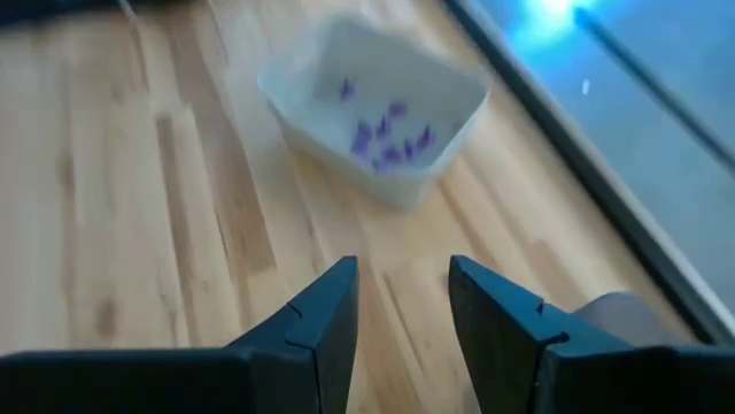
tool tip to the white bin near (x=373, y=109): 34.9 centimeters
